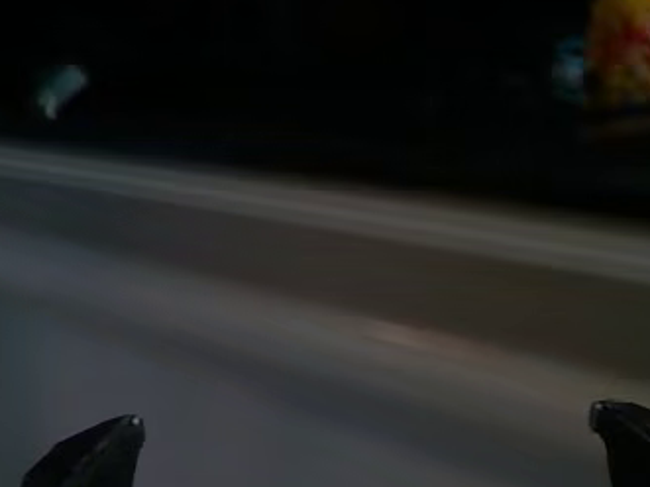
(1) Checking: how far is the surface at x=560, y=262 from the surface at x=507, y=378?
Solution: 1.3 inches
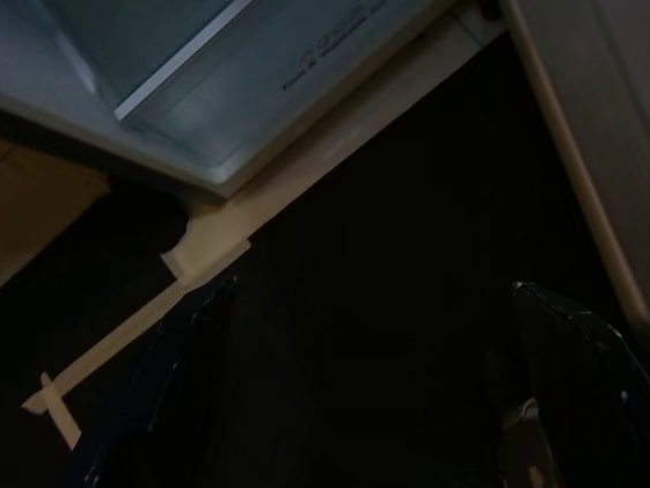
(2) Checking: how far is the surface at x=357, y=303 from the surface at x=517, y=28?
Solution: 11.1 inches
